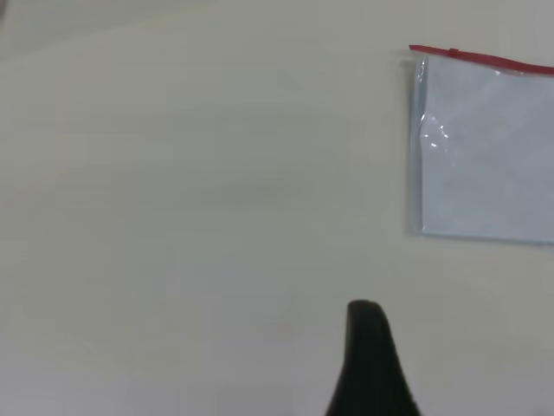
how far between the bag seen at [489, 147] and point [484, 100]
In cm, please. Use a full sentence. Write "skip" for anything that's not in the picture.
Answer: The vector from the bag seen at [489, 147] to point [484, 100] has a length of 6.2 cm.
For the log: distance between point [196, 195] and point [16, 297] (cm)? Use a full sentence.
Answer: The straight-line distance between point [196, 195] and point [16, 297] is 19.9 cm.
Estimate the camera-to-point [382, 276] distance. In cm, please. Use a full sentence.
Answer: Seen from the camera, point [382, 276] lies at a depth of 54.0 cm.
